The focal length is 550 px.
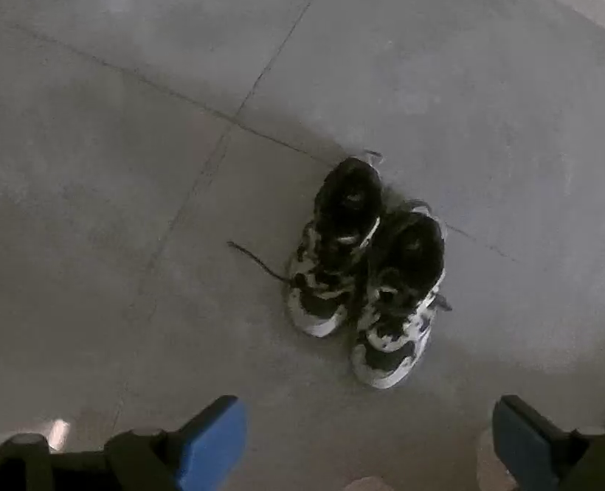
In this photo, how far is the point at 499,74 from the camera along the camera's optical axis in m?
0.75

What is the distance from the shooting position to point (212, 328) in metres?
0.72

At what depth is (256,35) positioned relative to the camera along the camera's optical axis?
78.9 centimetres

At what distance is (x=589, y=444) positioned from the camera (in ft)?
0.28

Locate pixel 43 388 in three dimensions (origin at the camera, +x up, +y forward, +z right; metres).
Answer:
(-0.201, 0.725, -0.385)

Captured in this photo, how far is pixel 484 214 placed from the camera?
2.357 feet

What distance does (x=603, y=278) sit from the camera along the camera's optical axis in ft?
2.26

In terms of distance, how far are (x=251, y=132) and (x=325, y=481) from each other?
48.7 centimetres

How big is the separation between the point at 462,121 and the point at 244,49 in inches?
13.32

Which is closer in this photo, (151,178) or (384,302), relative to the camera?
(384,302)

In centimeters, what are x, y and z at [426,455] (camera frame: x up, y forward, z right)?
(-27.8, 67.6, 15.9)

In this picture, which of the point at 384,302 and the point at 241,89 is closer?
the point at 384,302

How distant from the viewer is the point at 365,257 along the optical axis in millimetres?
663

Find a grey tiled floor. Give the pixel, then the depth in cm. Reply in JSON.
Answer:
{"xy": [87, 142], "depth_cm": 78.3}

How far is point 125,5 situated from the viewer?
2.690 feet

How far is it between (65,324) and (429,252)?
514 millimetres

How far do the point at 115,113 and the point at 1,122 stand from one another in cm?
22.2
